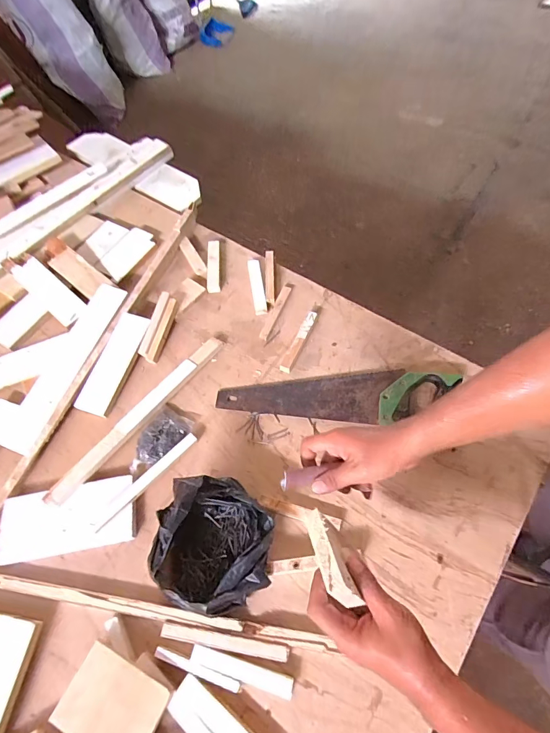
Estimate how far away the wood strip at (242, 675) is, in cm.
53.1
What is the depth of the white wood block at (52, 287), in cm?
85.5
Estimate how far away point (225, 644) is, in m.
0.545
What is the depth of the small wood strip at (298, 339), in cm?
78.1
